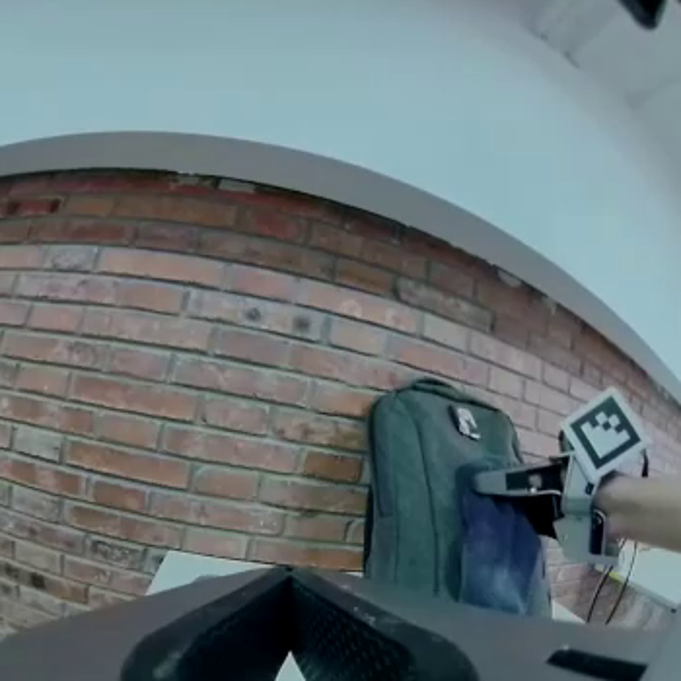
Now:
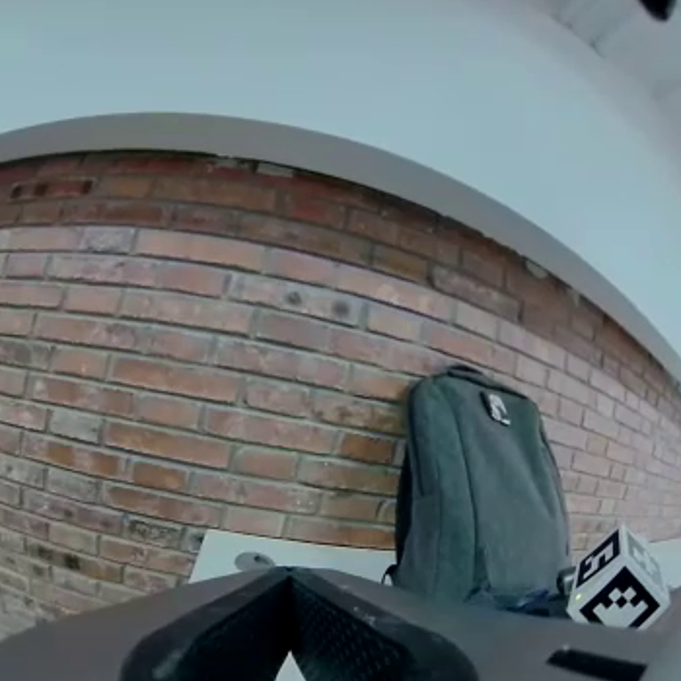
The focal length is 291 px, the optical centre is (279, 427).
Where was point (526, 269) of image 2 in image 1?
[498, 278]
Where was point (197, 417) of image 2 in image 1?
[156, 436]
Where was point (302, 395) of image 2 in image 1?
[262, 413]
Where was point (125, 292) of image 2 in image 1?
[86, 310]
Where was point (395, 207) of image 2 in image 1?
[359, 219]
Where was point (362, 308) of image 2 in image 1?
[324, 323]
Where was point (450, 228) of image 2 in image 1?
[416, 239]
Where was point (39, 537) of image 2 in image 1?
[6, 556]
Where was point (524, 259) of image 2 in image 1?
[495, 269]
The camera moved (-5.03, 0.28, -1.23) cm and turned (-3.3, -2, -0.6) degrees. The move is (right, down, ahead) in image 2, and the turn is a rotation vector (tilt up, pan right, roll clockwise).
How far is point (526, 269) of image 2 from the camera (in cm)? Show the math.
In image 1: (498, 278)
Lens distortion: too large to triangulate
Depth by eye ≈ 49.3 cm
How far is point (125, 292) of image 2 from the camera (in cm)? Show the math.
In image 1: (86, 310)
Lens distortion: too large to triangulate
Depth by eye ≈ 45.5 cm
